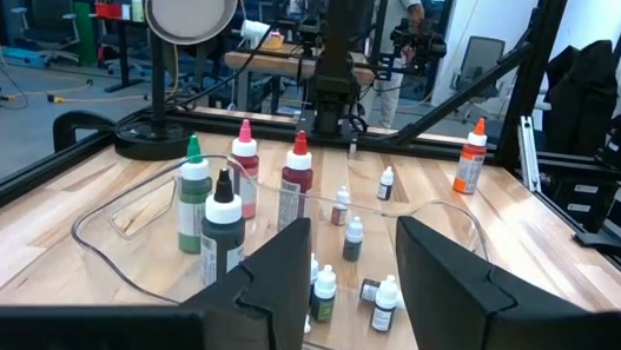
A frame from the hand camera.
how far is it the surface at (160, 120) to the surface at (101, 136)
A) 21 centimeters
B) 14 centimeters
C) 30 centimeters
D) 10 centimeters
D
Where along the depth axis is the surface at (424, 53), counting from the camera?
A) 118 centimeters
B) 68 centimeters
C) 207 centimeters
C
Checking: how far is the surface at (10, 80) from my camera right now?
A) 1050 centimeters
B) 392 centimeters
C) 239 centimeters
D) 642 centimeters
B
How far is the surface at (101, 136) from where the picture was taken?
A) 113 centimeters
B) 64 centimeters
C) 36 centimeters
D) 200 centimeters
B
